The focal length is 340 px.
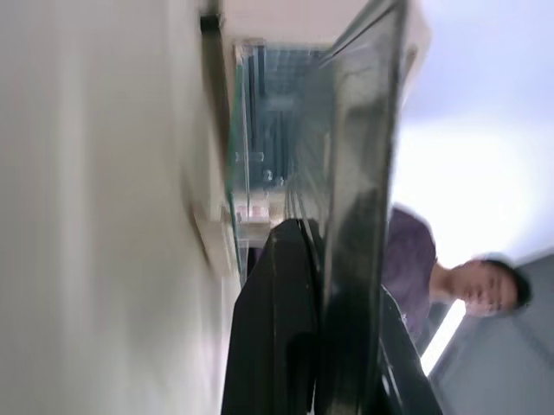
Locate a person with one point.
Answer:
(451, 277)

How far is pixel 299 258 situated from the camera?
6.9cm

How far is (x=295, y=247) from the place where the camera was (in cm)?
7.2

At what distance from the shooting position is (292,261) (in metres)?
0.068

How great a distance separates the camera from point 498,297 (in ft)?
3.126
